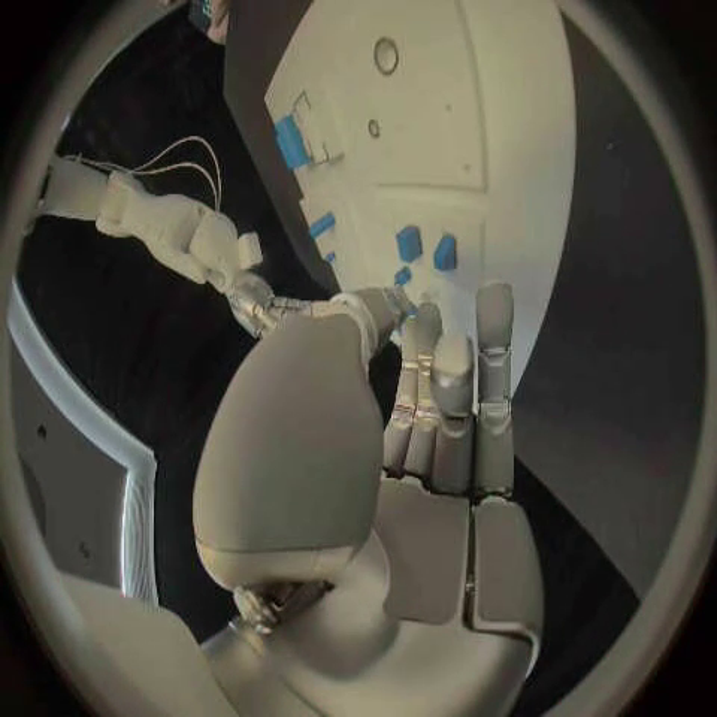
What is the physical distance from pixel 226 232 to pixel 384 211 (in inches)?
10.65

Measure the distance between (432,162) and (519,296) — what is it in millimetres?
96

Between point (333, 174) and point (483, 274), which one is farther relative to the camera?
point (333, 174)

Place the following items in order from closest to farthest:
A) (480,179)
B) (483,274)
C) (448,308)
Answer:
1. (480,179)
2. (483,274)
3. (448,308)

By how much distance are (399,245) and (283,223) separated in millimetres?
620

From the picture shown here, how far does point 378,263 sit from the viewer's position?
24.8 cm

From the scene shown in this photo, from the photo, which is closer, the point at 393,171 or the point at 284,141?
the point at 393,171

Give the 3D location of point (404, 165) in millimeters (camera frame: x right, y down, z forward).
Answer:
(33, -117, 125)

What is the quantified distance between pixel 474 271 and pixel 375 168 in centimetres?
11.2

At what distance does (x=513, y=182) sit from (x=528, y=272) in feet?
0.155

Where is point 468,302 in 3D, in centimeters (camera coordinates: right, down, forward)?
(9.4, -3.8, 15.9)

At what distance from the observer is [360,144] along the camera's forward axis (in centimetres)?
14.4

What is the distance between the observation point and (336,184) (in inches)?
8.56

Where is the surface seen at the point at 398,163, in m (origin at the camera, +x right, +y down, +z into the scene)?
(0.029, -0.121, 0.128)

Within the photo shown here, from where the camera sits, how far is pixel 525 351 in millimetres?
134

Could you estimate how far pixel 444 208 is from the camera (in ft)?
0.411

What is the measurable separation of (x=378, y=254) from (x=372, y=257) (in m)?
0.016

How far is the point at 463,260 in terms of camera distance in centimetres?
13.6

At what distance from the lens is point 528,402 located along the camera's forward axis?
16.5cm

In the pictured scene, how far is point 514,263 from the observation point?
0.106 m

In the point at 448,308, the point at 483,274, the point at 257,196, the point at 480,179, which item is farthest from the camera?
the point at 257,196

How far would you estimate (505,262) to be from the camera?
111 millimetres

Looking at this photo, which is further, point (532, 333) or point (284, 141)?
point (284, 141)
